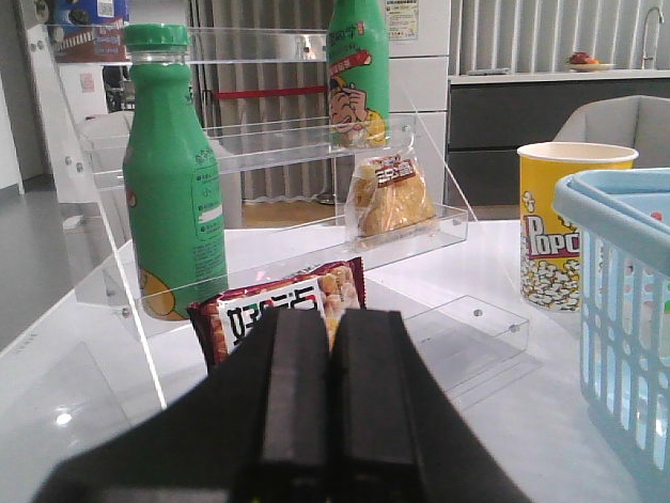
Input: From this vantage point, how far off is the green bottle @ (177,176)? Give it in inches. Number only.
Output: 13.9
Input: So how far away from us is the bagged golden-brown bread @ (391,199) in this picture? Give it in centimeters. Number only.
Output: 50.4
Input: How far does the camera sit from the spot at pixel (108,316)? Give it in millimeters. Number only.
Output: 627
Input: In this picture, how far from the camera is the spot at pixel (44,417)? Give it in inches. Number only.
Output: 17.7
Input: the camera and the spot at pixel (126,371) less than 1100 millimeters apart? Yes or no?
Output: yes
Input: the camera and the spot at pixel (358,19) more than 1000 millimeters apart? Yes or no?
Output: no
